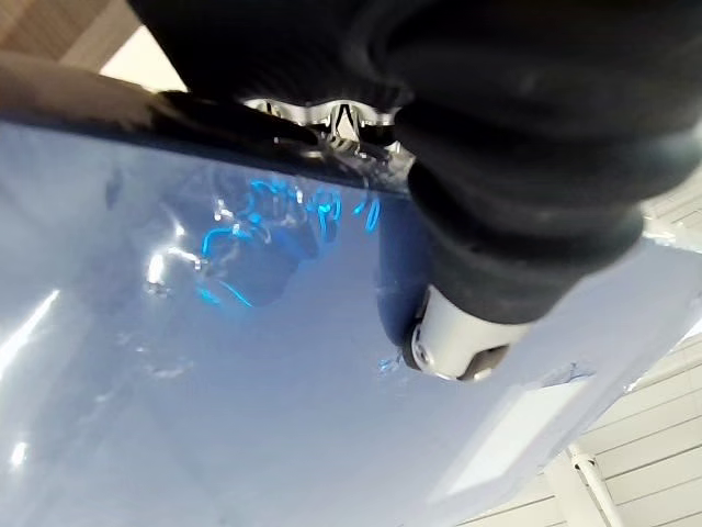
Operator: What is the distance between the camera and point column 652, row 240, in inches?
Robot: Depth: 6.0 inches.
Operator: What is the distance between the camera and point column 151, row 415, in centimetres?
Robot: The camera is 10.2 centimetres from point column 151, row 415.
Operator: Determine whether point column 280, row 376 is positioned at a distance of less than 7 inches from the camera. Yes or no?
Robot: Yes
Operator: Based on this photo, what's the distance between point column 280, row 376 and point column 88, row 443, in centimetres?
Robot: Around 5.7 centimetres.
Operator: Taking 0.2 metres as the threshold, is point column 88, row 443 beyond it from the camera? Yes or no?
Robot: No
